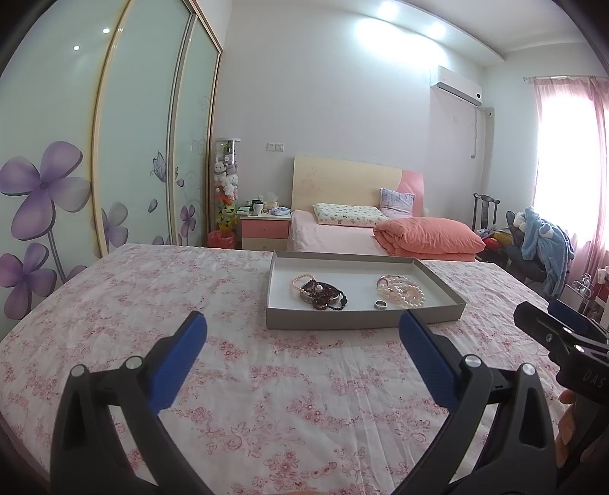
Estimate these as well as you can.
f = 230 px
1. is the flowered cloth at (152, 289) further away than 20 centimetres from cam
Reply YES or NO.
YES.
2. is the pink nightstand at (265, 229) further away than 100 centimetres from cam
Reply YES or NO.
YES.
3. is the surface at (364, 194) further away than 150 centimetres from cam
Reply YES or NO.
YES.
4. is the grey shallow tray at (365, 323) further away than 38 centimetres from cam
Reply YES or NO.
NO.
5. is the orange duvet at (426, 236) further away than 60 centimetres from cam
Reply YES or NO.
YES.
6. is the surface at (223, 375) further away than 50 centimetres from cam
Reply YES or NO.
NO.
